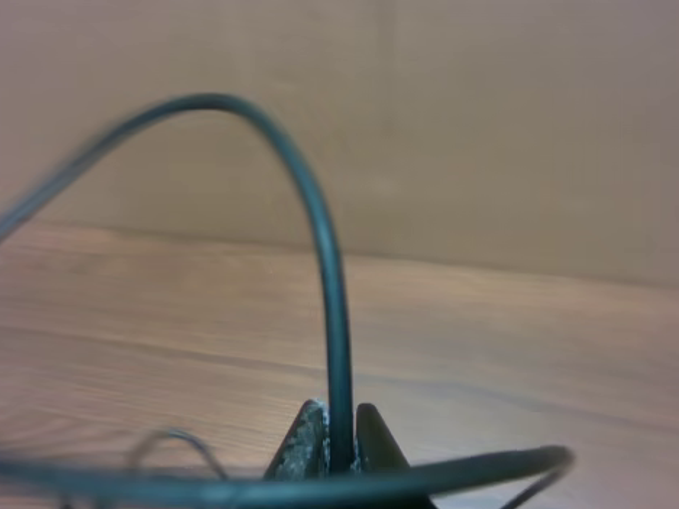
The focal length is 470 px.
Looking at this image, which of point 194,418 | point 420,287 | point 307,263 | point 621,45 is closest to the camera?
point 621,45

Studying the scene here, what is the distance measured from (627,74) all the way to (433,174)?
18.6 cm

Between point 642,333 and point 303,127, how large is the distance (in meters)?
0.408

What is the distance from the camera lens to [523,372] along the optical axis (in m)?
0.459

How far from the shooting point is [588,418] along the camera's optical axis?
0.422m

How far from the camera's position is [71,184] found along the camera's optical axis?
60.5 cm

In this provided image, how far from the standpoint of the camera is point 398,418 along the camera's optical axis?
44.0cm

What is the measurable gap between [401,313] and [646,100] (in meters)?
0.302

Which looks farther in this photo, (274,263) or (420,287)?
(274,263)

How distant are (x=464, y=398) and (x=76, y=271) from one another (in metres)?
0.497

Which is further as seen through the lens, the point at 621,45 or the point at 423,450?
the point at 423,450

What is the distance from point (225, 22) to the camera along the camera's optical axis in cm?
40.7

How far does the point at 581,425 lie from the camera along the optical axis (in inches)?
16.49

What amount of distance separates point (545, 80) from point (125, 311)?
503 millimetres

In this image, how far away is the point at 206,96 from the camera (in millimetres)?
455

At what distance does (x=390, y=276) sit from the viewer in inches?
21.87

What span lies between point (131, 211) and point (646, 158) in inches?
23.28

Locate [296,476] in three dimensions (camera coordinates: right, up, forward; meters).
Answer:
(-0.006, -0.030, 0.064)

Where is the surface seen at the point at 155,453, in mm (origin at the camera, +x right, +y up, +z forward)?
(-171, -185, 438)

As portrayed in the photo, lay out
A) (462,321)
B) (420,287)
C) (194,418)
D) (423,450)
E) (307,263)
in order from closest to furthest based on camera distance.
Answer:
1. (423,450)
2. (194,418)
3. (462,321)
4. (420,287)
5. (307,263)

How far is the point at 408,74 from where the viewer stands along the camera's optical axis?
40.9cm

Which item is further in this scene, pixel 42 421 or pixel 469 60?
pixel 42 421

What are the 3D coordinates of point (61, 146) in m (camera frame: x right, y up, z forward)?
(-0.328, 0.127, 0.558)
